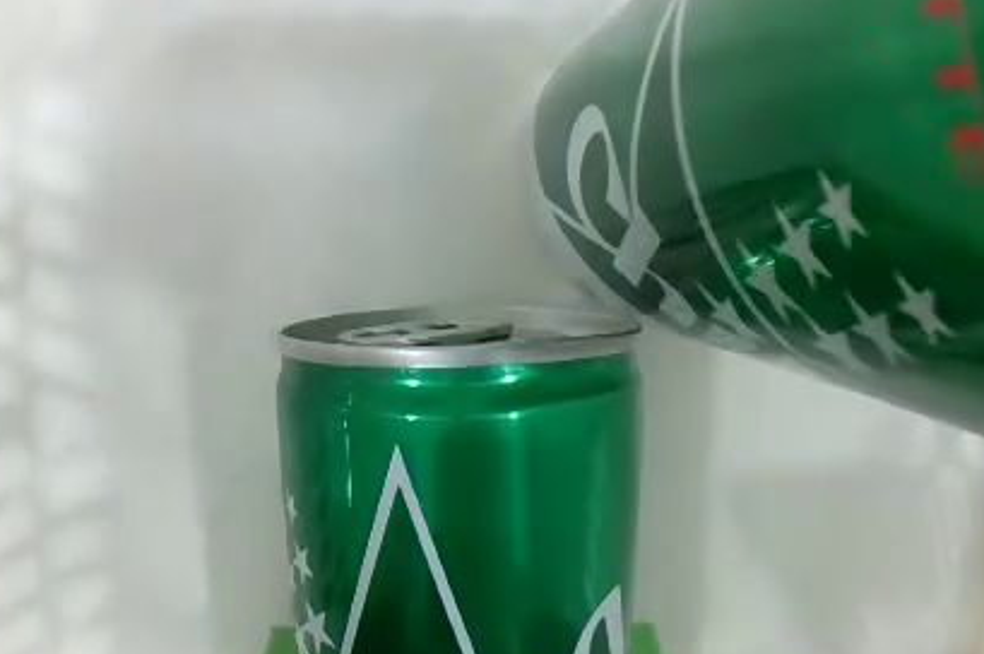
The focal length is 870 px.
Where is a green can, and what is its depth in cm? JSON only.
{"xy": [463, 446], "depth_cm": 9.9}
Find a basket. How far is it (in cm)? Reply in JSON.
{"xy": [8, 123], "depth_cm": 14.1}
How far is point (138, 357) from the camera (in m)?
0.151
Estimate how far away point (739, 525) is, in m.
0.159
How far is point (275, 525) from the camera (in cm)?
15.8
